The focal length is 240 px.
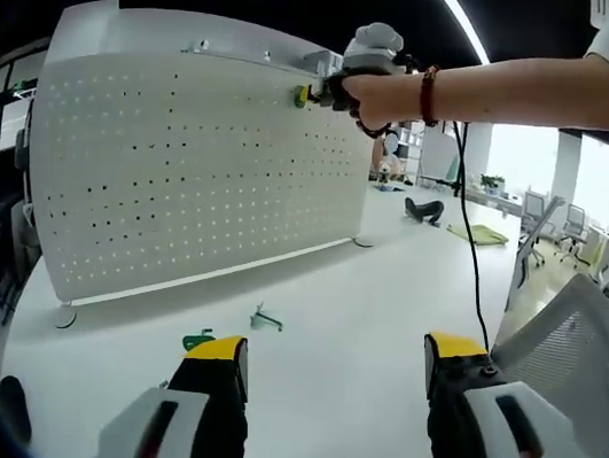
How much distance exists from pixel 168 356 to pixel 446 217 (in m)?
1.147

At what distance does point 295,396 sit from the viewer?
0.693 ft

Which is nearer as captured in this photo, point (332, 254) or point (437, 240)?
point (332, 254)

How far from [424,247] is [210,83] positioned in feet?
2.152

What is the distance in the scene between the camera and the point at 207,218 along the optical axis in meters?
0.379

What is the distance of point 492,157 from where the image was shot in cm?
404.5

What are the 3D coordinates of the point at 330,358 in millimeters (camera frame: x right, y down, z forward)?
(29, 159, 267)

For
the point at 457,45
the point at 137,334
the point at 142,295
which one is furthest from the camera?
the point at 457,45

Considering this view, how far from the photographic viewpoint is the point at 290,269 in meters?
0.475

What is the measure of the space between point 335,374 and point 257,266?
275 millimetres

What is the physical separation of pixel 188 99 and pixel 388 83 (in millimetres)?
274

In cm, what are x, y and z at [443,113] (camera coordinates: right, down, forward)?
(13.2, -11.4, 18.9)

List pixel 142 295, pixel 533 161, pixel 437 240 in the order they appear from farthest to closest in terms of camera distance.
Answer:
pixel 533 161 > pixel 437 240 > pixel 142 295

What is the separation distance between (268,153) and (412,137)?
4.612 metres

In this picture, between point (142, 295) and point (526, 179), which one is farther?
point (526, 179)

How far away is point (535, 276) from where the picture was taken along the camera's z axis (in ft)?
6.333

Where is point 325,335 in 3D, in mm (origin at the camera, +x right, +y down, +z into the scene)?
(25, 144, 306)

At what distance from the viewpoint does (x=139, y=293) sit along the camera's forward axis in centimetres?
33.0

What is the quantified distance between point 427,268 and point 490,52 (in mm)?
3949

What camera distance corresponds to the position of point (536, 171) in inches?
127.25

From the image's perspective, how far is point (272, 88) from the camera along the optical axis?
36.5 cm

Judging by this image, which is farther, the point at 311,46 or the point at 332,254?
the point at 311,46

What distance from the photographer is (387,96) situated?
22.7 centimetres
